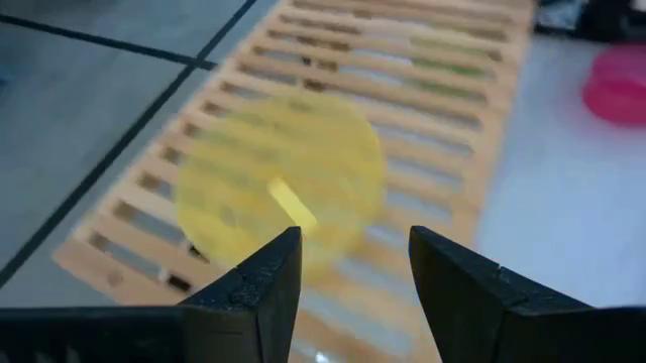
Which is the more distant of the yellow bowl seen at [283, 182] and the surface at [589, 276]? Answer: the surface at [589, 276]
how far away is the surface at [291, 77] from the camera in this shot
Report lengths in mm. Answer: approx. 296 millimetres
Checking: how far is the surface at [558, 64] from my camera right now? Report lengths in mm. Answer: approx. 511 millimetres
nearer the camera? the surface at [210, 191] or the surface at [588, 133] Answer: the surface at [210, 191]
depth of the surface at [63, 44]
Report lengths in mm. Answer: approx. 2469 millimetres
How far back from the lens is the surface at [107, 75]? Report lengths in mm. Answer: approx. 2162 millimetres
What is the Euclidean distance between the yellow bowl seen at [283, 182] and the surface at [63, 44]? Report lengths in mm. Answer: approx. 3169 millimetres
